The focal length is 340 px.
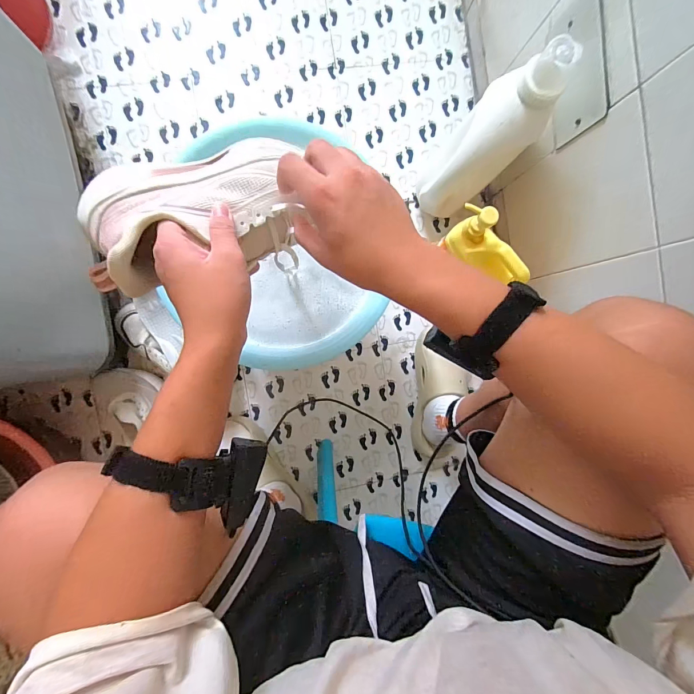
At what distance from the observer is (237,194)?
0.31 meters

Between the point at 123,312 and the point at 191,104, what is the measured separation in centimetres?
43.9

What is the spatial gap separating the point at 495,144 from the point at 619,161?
0.16 m

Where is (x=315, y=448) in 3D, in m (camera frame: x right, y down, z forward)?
(-0.068, 0.223, 0.741)

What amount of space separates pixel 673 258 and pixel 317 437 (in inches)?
25.46

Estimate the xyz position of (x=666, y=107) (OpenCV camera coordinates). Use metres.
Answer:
(0.365, -0.273, 0.386)

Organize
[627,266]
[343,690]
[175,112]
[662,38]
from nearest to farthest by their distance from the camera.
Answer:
[343,690] < [662,38] < [627,266] < [175,112]

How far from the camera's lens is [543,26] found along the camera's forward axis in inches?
20.92

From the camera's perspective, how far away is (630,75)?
417mm

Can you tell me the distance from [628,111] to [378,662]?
2.183ft

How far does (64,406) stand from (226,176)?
2.156ft

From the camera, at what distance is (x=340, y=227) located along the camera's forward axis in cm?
25.4

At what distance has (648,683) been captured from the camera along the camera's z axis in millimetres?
211

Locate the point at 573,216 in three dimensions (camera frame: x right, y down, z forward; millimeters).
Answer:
(374, -216, 559)

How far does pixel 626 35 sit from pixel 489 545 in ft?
2.08

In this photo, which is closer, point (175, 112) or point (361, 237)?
point (361, 237)

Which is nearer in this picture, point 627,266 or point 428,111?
point 627,266

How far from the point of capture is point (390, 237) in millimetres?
256

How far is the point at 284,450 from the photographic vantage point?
0.73 metres

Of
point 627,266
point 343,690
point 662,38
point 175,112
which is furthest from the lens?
point 175,112

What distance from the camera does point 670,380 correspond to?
0.758ft

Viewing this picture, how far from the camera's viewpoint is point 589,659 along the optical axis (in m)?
0.23

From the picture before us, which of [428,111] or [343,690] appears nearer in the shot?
[343,690]
